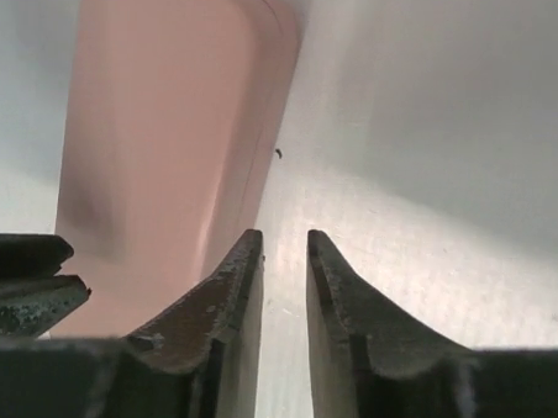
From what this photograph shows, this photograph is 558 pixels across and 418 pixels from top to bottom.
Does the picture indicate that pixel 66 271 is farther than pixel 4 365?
Yes

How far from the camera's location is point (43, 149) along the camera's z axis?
239mm

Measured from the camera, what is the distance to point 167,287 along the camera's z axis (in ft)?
0.59

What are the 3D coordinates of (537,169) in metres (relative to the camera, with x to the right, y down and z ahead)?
(0.071, -0.011, 0.143)

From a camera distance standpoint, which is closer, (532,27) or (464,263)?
(532,27)

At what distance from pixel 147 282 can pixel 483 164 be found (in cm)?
11.5

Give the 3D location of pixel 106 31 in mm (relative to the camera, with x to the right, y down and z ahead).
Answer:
(-53, -55, 162)

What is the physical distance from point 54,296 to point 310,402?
10.1 centimetres

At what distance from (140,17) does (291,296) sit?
108mm

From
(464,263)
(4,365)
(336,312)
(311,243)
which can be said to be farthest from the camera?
(464,263)

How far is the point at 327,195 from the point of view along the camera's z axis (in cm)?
17.7

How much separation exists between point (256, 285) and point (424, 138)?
0.07 meters

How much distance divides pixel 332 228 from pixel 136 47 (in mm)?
85

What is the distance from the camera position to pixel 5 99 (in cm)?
24.2

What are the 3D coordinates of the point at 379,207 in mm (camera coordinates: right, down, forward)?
(32, -1, 169)

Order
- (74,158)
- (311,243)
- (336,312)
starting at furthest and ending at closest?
(74,158) → (311,243) → (336,312)

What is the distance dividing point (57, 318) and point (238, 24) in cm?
11.2

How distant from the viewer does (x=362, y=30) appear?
6.09 inches

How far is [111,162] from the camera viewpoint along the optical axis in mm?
174

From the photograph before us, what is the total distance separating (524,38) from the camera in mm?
135

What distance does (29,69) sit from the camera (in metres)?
0.23

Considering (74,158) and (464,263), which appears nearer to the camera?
(464,263)

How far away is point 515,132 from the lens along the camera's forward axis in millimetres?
143
